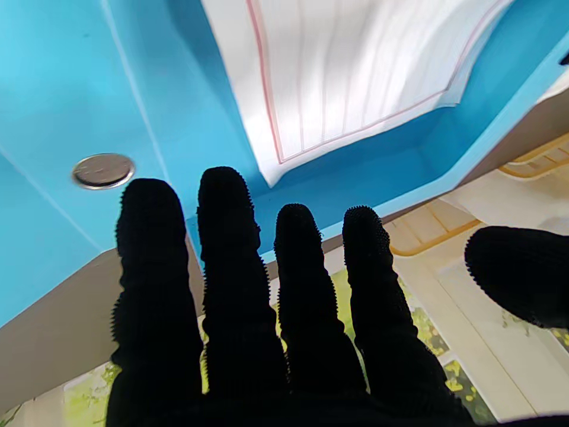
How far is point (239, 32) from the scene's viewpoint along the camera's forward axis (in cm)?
11.8

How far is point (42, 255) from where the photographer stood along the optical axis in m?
0.194

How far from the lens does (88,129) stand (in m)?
0.142

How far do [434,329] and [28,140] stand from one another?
0.485 metres

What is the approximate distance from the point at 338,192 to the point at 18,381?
0.399 m

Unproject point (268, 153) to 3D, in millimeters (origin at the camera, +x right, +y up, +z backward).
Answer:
(-9, 38, -206)

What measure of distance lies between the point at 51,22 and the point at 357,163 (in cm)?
23.2

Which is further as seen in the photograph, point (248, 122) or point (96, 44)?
point (248, 122)

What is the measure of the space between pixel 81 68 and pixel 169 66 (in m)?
0.030

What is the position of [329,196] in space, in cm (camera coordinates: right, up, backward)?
(3.8, 1.4, -26.4)

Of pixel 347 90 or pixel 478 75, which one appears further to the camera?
pixel 478 75

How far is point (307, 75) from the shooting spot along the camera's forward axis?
156 mm

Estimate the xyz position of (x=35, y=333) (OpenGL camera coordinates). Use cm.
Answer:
(-20.7, -10.0, -28.5)

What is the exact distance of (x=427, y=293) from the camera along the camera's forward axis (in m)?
0.471

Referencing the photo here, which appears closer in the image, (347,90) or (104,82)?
(104,82)

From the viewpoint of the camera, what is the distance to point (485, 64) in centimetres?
22.0

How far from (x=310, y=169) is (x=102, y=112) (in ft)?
0.506

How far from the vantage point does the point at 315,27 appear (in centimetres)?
13.3

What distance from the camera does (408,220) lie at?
528 mm

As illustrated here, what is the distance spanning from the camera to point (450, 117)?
0.271m

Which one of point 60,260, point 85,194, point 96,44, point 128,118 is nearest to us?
point 96,44

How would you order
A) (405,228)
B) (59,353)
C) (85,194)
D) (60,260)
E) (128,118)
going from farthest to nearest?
(405,228) → (59,353) → (60,260) → (85,194) → (128,118)

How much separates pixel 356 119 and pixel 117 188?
0.504 feet
